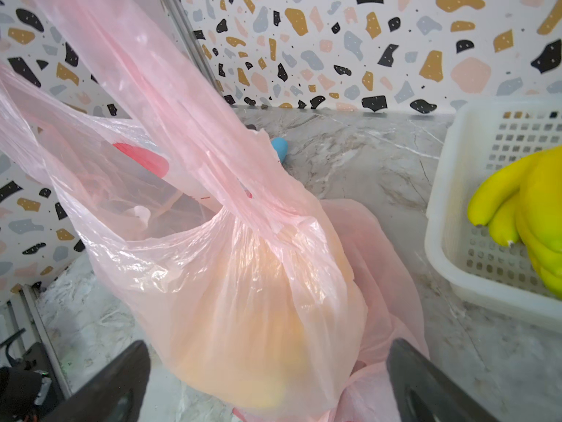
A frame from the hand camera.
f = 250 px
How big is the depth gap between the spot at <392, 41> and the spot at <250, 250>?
~307 millimeters
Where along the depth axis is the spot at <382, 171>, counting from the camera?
~452 millimeters
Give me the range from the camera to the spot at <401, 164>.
~448 millimeters
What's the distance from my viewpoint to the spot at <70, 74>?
~549 millimeters
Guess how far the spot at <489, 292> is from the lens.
~203 millimeters
